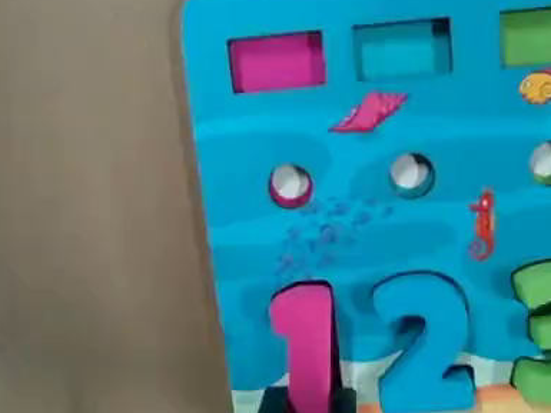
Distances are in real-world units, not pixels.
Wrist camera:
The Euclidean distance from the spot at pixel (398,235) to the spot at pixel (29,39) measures 0.112 metres.
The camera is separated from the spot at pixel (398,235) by 0.142 metres.
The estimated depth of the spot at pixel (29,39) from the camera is 0.159 metres.
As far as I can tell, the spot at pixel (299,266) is 0.147 metres from the camera.
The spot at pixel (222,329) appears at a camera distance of 0.153 metres.
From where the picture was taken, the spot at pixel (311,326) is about 0.141 metres away.
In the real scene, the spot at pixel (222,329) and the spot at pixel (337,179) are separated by 0.052 metres, point to point.
